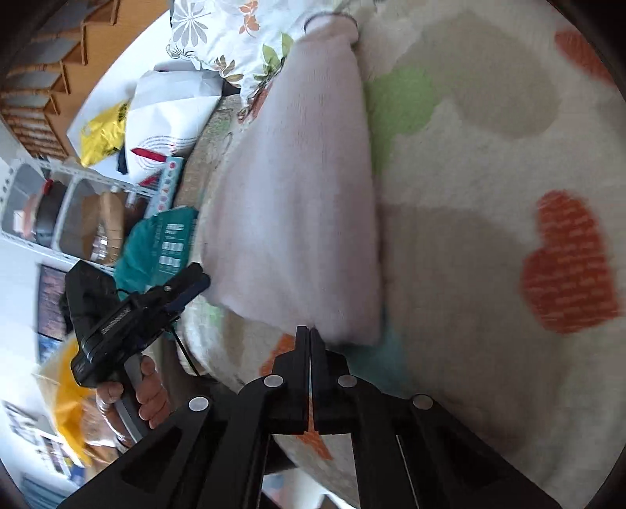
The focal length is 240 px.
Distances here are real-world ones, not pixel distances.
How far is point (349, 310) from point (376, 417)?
0.184ft

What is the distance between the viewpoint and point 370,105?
0.431ft

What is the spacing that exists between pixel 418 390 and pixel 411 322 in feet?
0.091

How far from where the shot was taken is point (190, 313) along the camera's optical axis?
17.75 inches

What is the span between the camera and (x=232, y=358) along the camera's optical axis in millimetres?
252

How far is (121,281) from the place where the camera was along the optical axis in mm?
656

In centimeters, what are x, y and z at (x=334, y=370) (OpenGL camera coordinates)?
(1.0, -4.0, -8.8)

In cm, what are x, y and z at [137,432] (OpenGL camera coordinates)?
(-16.6, -15.8, -14.7)

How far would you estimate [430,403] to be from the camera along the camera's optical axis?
0.206 ft

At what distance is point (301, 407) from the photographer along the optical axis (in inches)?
2.72

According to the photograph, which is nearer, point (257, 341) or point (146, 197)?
point (257, 341)

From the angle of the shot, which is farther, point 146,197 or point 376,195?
point 146,197

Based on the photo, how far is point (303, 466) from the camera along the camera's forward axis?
0.138 metres

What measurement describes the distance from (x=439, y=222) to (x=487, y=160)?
0.035m

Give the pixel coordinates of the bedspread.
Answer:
(488, 165)

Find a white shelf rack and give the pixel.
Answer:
(59,211)

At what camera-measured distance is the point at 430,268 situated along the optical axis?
85 millimetres

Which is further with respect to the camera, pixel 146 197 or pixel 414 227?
pixel 146 197

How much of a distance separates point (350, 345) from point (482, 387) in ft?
0.215
